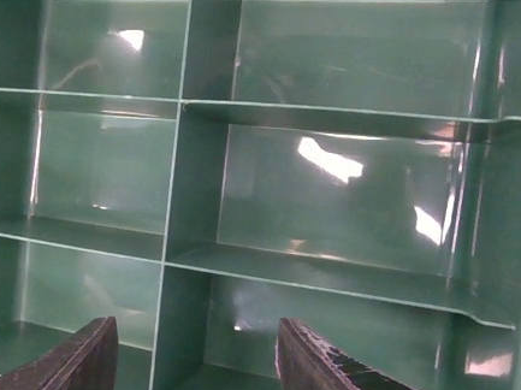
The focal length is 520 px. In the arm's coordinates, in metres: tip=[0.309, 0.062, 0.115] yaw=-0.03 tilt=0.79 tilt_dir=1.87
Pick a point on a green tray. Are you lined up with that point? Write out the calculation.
Green tray: pixel (131, 55)
Going straight down, the gripper lands at: (265, 273)
Offset right in the picture ≈ -0.069 m
Offset up in the picture ≈ 0.110 m
Picture right, in the arm's axes = (cos(yaw), sin(yaw)) = (cos(-0.03), sin(-0.03)) = (1.000, -0.030)
Picture up, in the arm's axes = (-sin(yaw), cos(yaw)) = (0.030, 1.000)
Move = offset right × picture right + offset up × picture up = -0.069 × (1.000, -0.030) + 0.110 × (0.030, 1.000) = (-0.066, 0.112) m
Target = tip + move = (0.309, 0.062) + (-0.066, 0.112) = (0.243, 0.174) m
Length of the move = √((-0.066)² + 0.112²) = 0.130 m
Lined up (within 0.02 m)? 0.130 ≥ 0.02, so no
